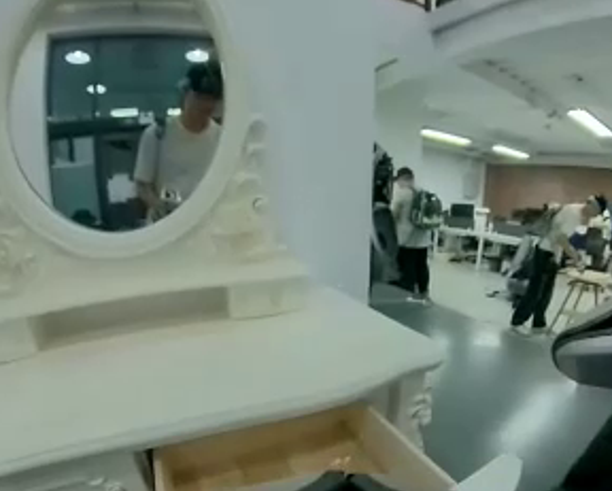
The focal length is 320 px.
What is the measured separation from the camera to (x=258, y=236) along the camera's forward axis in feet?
2.406

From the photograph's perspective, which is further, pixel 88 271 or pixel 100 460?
pixel 88 271

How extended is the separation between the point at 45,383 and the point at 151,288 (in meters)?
0.243

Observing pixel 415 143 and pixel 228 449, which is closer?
pixel 228 449

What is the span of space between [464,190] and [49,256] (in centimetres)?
524.7

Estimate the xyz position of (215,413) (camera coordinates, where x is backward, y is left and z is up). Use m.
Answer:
(-0.336, 0.110, -0.191)

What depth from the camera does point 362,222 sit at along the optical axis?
92.2 cm

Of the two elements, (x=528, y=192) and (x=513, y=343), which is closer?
(x=513, y=343)

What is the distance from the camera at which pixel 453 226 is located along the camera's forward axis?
480.8cm

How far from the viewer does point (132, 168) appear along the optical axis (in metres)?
0.654

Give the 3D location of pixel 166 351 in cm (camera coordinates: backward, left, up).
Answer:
(-49.7, 23.6, -16.9)

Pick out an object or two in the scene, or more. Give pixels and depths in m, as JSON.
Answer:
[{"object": "open drawer", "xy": [275, 453], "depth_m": 0.420}]

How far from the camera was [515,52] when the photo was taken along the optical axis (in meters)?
2.654

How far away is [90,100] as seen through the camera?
0.602 meters

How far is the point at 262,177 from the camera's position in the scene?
2.522ft

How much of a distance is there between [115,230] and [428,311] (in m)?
2.751

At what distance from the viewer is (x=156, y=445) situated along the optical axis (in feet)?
1.017

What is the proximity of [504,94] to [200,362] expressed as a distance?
4628 mm
